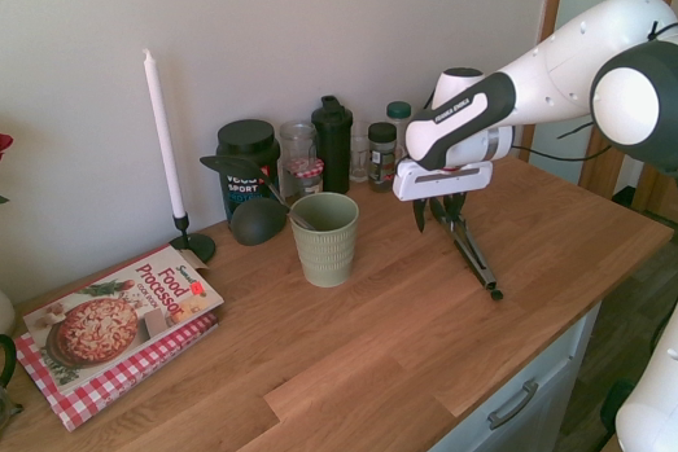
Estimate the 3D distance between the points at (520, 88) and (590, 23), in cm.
11.7
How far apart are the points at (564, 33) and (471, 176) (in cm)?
45.9
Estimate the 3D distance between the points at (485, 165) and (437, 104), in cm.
17.8
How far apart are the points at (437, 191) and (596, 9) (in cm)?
50.8
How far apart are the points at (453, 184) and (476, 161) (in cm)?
17.3
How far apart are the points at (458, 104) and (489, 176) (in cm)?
34.2
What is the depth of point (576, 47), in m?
0.549
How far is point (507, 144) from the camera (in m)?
0.820
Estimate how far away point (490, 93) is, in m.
0.654
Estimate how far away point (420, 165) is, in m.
0.818
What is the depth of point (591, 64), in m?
0.539
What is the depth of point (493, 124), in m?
0.678
